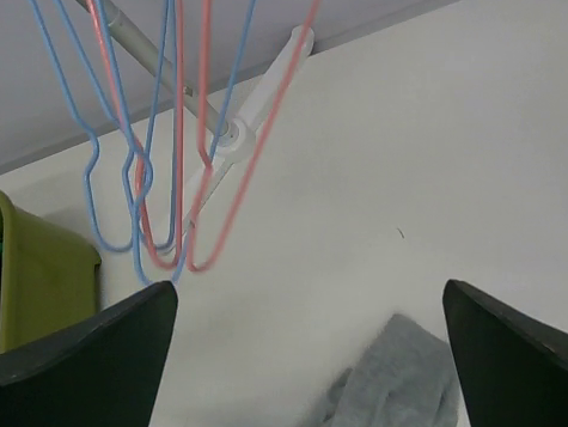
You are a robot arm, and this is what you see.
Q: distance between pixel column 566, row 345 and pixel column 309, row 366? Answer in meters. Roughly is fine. The Euclidean distance from pixel column 566, row 345 to pixel column 309, row 366 measures 0.46 meters.
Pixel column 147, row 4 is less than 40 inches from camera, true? Yep
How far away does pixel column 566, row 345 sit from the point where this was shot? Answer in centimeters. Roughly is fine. Seen from the camera, pixel column 566, row 345 lies at a depth of 9 centimeters.
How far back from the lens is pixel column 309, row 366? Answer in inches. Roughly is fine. Relative to the camera, pixel column 309, row 366 sits at a depth of 21 inches.
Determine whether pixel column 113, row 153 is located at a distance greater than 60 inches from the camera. Nope
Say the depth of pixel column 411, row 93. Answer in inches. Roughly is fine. From the viewpoint of this photo, pixel column 411, row 93 is 23 inches away.
